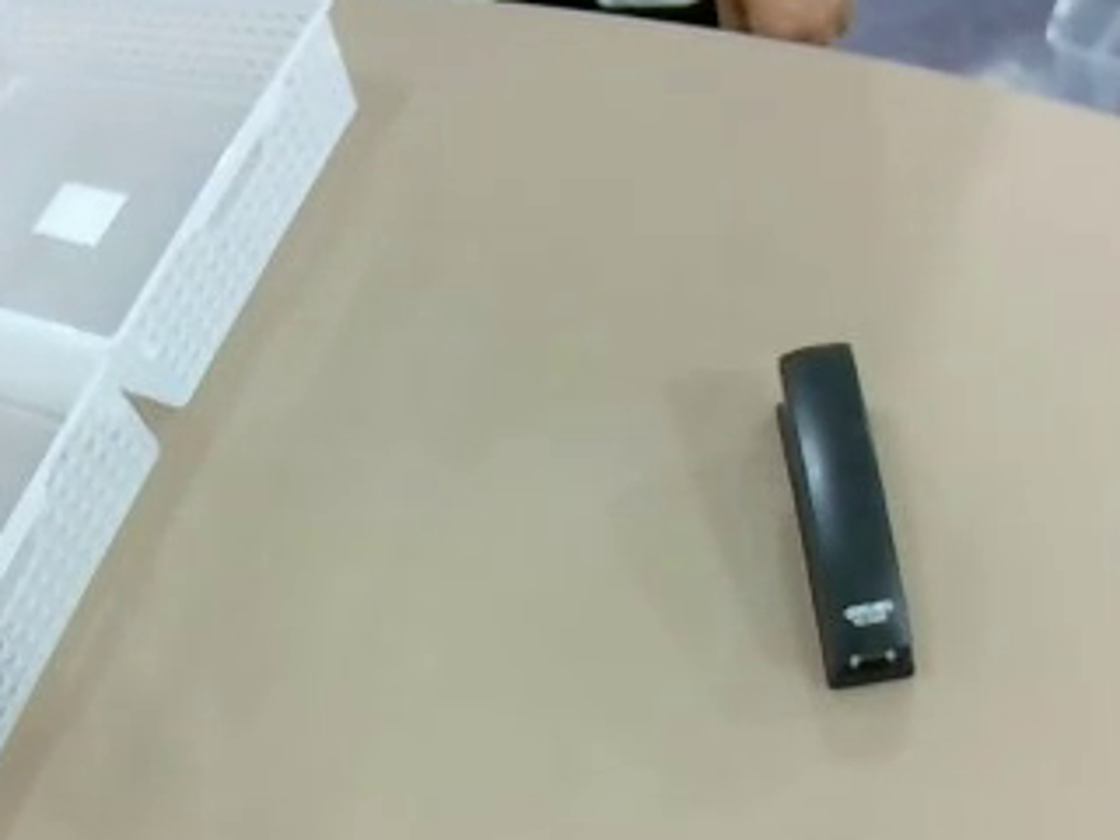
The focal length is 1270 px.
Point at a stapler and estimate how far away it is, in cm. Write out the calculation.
Pixel: (841, 519)
Edge pixels: (811, 349), (874, 683)
Span in pixels = sqrt((874 - 811)^2 + (683 - 349)^2) = 340 px
Actual span: about 12.1 cm
Depth = focal length * actual span / span in pixels = 1270 * 12.1 / 340 = 45.2 cm
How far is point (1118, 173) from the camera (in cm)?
48.2
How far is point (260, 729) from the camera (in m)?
0.511
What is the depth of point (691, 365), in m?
0.515
